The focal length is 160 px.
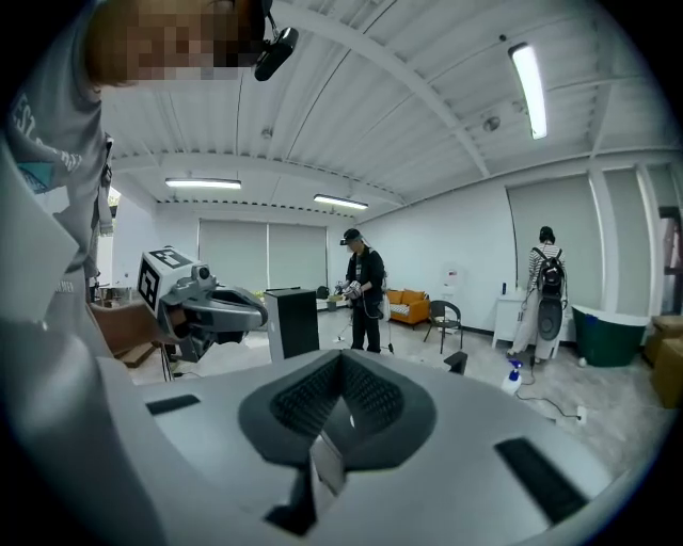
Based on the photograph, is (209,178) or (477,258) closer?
(209,178)

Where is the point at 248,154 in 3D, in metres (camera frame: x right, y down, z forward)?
(-1.231, -1.550, 1.647)

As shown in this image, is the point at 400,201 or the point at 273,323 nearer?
the point at 273,323

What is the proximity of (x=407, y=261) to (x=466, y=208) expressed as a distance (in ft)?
5.330

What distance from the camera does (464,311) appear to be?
7.988ft

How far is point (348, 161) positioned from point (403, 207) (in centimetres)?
191.9

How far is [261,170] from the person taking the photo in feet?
5.981

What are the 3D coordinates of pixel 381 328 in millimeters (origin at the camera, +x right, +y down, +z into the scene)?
(734, 1065, 2926)

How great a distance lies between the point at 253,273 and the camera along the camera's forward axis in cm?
365.7

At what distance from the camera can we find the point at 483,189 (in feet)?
6.594

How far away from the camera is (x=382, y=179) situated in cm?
259.1

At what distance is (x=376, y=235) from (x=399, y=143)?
8.759 feet

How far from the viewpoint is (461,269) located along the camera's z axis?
8.157ft

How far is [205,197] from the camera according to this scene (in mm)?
2562

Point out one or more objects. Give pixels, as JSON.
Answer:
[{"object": "bottle", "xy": [512, 375]}]

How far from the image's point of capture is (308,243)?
4325 millimetres

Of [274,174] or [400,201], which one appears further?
[400,201]

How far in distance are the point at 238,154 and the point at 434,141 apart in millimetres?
2499
